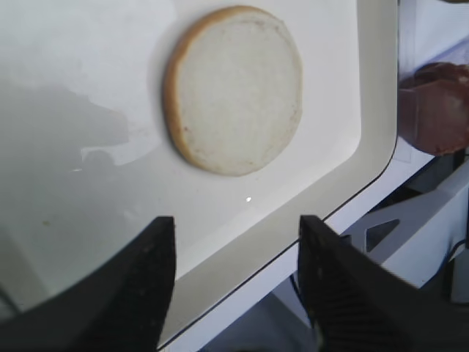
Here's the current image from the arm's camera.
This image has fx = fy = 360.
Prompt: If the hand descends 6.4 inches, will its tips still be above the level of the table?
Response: no

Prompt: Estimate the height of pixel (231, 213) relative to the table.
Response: about 0.0 inches

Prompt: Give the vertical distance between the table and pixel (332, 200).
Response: about 0.8 inches

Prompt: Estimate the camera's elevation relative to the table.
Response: about 6.0 inches

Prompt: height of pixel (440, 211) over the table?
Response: about 0.7 inches

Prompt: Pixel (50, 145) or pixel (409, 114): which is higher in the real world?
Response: pixel (409, 114)

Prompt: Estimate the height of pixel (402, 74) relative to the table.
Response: about 1.0 inches

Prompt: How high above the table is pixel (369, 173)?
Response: about 0.8 inches

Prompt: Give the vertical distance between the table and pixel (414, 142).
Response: about 1.2 inches

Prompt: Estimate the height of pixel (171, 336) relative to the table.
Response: about 0.9 inches

